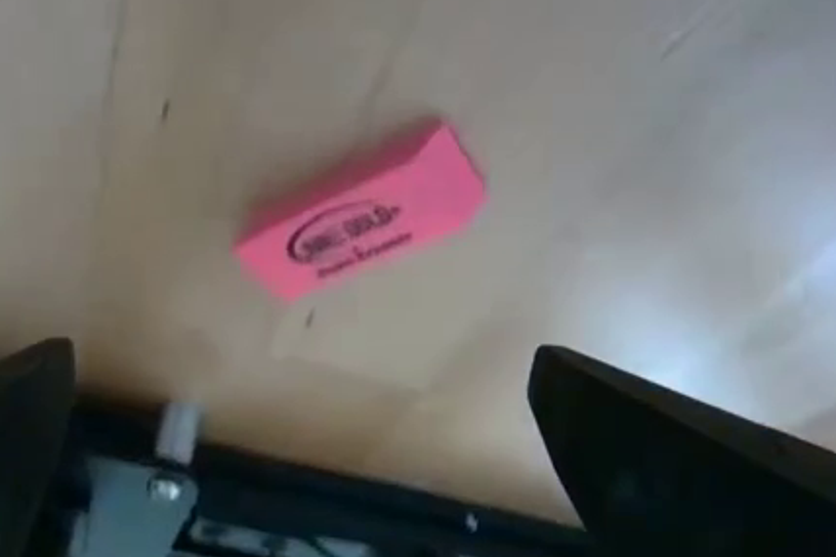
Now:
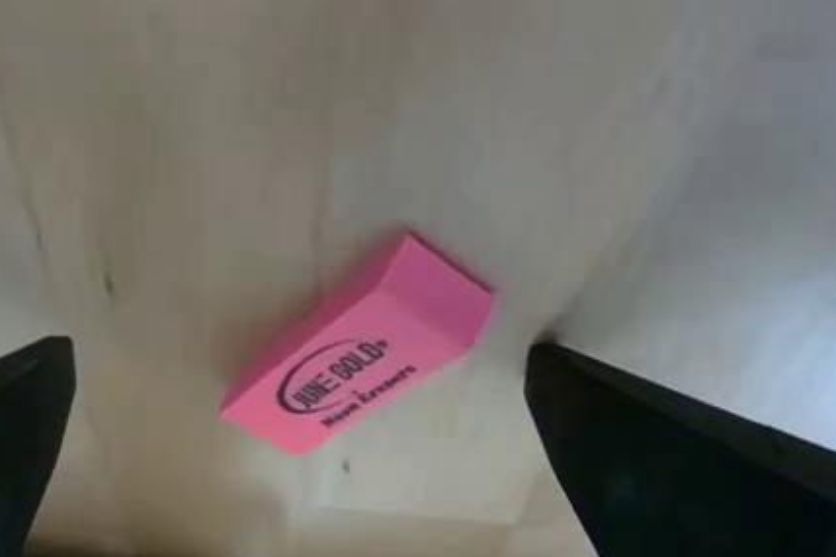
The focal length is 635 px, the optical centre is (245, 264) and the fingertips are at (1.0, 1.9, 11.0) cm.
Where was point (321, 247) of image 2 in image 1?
[368, 121]
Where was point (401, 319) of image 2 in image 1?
[417, 192]
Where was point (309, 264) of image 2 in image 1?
[351, 133]
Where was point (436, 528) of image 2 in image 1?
[362, 385]
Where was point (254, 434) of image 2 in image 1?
[252, 275]
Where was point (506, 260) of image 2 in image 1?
[507, 161]
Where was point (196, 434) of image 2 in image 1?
[188, 272]
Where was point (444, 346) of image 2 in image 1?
[445, 221]
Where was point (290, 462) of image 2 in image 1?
[262, 310]
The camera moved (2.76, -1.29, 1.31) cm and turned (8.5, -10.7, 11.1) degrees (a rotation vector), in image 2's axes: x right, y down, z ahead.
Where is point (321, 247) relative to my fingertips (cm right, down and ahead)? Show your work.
Match in image 1: (368, 121)
Lens distortion: small
Corrected for the turn = (368, 121) rotated by (-8.5, 10.7, -11.1) degrees = (469, 179)
Disparity in x = 469 - 321 = 148 px
Pixels from centre = 469 - 245 = 224 px
Depth = (focal length * move right - pixels from centre * move ahead) / disparity = (635 * 2.76 - 224 * 1.31) / 148 = (1752.6 - 293.44) / 148 = 1459.16 / 148 = 9.9 cm
Right of the camera = (x - centre x) * depth / focal length = (321 - 245) * 9.9 / 635 = 1.2 cm
Down from the camera = (y - centre y) * depth / focal length = (247 - 264) * 9.9 / 635 = -0.3 cm
Offset = (right, down, depth) - fingertips = (1.2, -0.3, 9.9) - (1.0, 1.9, 11.0) = (0.2, -2.2, -1.1) cm
Is that point where the fingertips would close? no
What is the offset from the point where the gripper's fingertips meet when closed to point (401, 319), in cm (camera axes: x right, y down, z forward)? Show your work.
Match in image 1: (417, 192)
Lens distortion: small
Corrected for the turn = (417, 192) rotated by (-8.5, 10.7, -11.1) degrees = (540, 239)
Disparity in x = 540 - 401 = 139 px
Pixels from centre = 540 - 245 = 295 px
Depth = (focal length * move right - pixels from centre * move ahead) / disparity = (635 * 2.76 - 295 * 1.31) / 139 = (1752.6 - 386.45) / 139 = 1366.15 / 139 = 9.8 cm
Right of the camera = (x - centre x) * depth / focal length = (401 - 245) * 9.8 / 635 = 2.4 cm
Down from the camera = (y - centre y) * depth / focal length = (319 - 264) * 9.8 / 635 = 0.8 cm
Offset = (right, down, depth) - fingertips = (2.4, 0.8, 9.8) - (1.0, 1.9, 11.0) = (1.4, -1.1, -1.2) cm
Is that point where the fingertips would close? maybe
